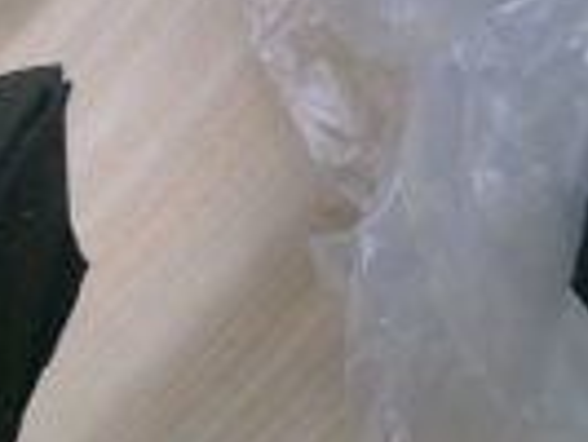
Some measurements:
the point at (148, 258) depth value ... 15.1 cm
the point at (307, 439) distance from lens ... 15.0 cm
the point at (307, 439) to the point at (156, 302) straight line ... 3.1 cm
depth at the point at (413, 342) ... 14.1 cm
